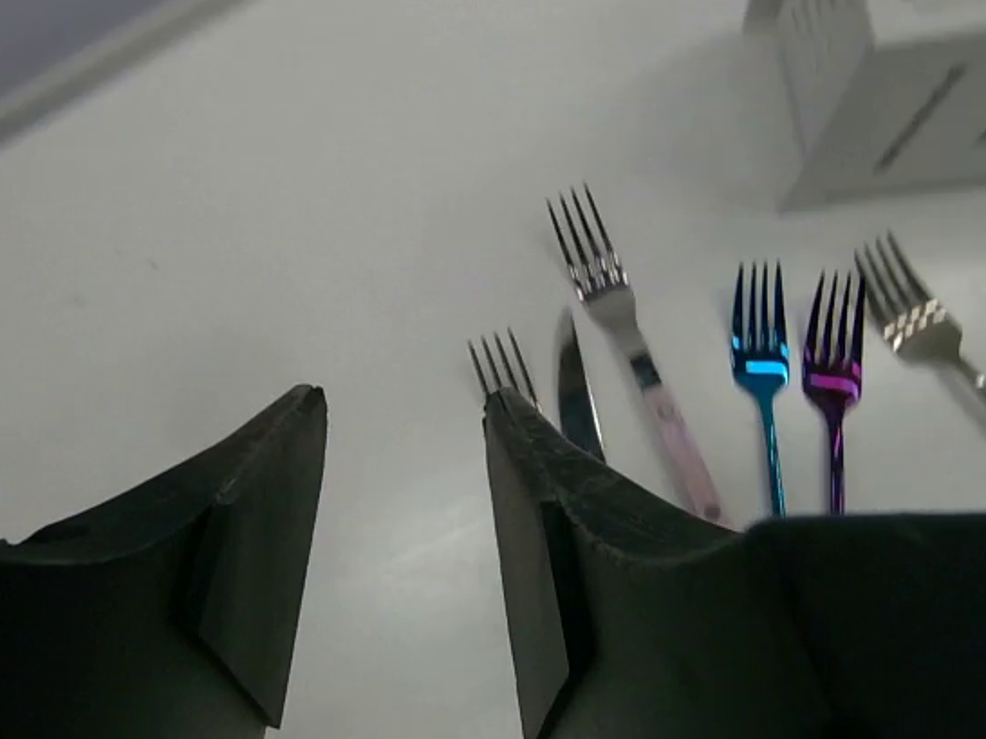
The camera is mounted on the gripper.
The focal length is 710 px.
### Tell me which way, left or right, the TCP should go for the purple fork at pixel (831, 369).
Right.

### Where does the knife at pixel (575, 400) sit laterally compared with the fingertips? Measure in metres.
Right by 0.077m.

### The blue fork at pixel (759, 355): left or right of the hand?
Right.

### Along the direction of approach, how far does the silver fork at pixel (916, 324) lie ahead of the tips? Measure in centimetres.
10.9cm.

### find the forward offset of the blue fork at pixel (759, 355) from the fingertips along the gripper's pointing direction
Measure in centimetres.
10.6cm.

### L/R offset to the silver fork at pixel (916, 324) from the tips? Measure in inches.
Right by 8.8in.

